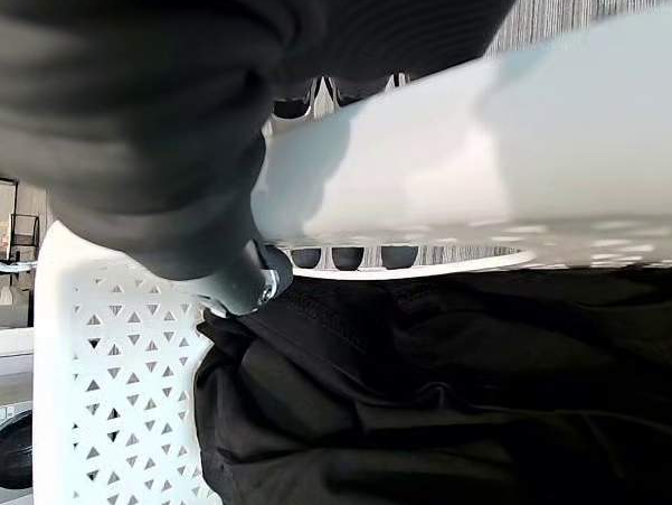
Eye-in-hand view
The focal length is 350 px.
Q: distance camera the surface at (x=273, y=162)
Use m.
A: 0.087 meters
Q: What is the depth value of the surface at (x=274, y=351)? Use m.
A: 0.165 meters
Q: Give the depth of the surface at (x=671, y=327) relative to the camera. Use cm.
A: 13.0 centimeters
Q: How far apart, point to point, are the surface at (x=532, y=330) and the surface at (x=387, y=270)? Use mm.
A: 74 millimeters
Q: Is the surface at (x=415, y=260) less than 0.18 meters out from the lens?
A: yes
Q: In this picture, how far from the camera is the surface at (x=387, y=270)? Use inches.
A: 4.8 inches
